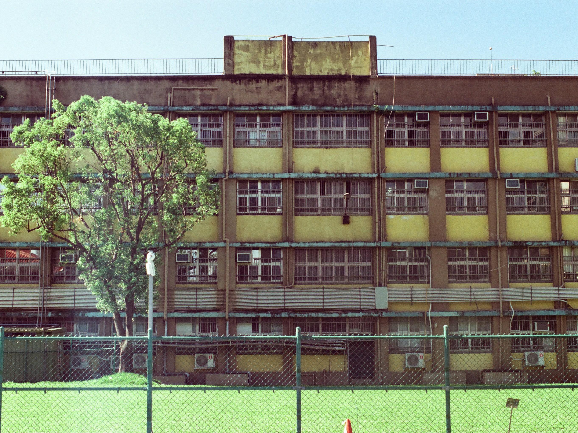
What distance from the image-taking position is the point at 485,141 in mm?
26452

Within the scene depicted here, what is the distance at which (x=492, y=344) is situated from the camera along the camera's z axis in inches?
1000

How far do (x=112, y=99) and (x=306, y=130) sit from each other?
29.6 feet

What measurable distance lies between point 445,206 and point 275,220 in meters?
7.36

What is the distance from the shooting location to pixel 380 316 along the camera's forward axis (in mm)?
25238

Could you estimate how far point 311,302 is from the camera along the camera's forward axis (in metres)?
25.4

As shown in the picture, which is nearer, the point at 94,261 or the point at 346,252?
the point at 94,261

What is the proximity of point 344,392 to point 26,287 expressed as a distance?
50.0 ft

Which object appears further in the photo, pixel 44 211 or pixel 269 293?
pixel 269 293

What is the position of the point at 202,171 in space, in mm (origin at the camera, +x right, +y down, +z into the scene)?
(-3174, -1658, 22165)

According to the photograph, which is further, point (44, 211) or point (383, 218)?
point (383, 218)

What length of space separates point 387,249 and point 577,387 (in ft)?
55.4

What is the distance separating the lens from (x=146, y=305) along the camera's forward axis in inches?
950

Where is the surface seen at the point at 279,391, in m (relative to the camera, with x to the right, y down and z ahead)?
(-0.28, 5.09, 17.52)

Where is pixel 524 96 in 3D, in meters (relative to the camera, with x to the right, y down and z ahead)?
(10.27, -5.24, 26.25)

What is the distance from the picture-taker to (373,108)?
25.9 meters

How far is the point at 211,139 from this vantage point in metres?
26.3

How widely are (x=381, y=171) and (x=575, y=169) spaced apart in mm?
8457

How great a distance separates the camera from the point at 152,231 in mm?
22836

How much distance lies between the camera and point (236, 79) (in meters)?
26.1

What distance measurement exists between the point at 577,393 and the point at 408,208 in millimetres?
10443
